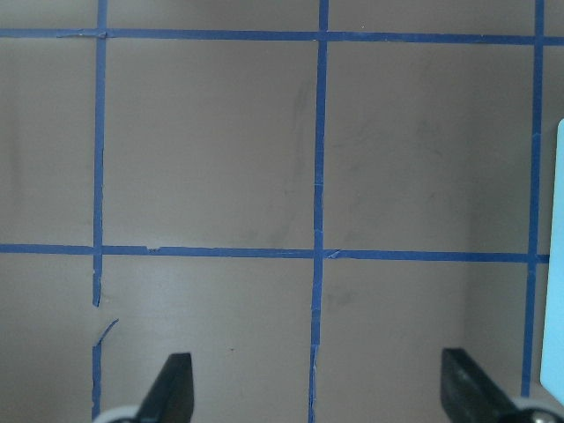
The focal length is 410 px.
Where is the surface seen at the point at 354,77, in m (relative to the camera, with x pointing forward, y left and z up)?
(0.447, -0.077, 0.146)

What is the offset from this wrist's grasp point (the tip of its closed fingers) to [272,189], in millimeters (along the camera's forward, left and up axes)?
(293, 24, 83)

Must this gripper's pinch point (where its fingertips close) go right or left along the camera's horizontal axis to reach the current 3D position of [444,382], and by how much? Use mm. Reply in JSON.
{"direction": "right", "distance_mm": 44}

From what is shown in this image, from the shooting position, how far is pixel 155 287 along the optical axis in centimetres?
45.9

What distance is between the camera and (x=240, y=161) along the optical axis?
45.2 centimetres

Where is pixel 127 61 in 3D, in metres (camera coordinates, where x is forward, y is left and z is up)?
(0.449, 0.171, 0.165)

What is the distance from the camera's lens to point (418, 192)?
17.78 inches

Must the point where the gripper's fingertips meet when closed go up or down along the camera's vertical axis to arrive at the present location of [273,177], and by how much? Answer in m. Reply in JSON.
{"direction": "up", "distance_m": 0.095}

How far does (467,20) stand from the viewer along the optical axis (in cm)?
44.3

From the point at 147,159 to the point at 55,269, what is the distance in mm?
162

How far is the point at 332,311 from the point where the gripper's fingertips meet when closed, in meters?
0.306

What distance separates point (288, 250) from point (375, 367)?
0.164 m

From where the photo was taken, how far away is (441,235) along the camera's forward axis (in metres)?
0.453

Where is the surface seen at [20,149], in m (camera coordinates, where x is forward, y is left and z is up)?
(0.454, 0.293, 0.069)

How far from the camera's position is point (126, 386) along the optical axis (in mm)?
464

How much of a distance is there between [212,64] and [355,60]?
156mm

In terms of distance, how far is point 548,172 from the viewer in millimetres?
449

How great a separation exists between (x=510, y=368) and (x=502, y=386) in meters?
0.022

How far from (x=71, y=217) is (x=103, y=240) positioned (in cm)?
4.4

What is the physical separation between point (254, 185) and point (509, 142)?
284 millimetres

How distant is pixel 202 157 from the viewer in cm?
45.2

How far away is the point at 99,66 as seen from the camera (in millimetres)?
449
